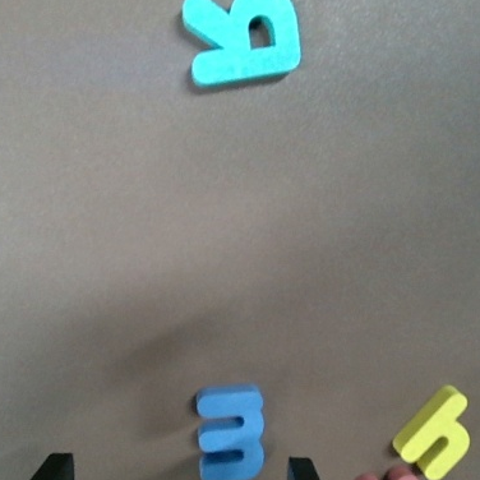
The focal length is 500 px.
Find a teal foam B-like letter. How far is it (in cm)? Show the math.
Position in the image: (234, 61)
Edge pixels: (203, 39), (298, 26)
Span in pixels = sqrt((298 - 203)^2 + (39 - 26)^2) = 96 px
Real span: about 2.9 cm
Distance = focal length * real span / span in pixels = 500 * 2.9 / 96 = 15.1 cm
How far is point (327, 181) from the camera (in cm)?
17.1
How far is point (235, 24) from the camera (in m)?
0.149
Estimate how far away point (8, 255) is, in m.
0.166
